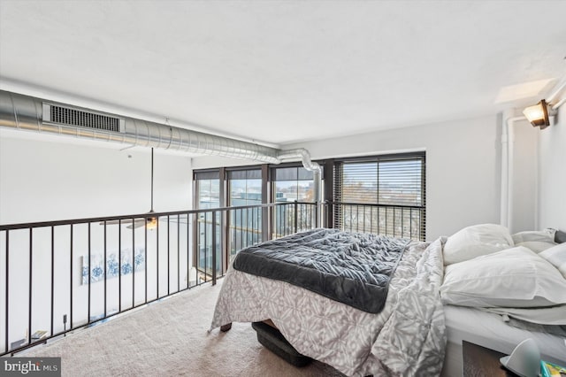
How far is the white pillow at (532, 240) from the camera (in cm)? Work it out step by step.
Endpoints: (511, 236), (556, 230)
Physical size ~ 34.2 cm
Apparent size = sqrt((556 - 511)**2 + (236 - 230)**2) = 45 px
Focal length ~ 240 px
Depth = focal length * physical size / apparent size = 240 * 34.2 / 45 = 182.4 cm
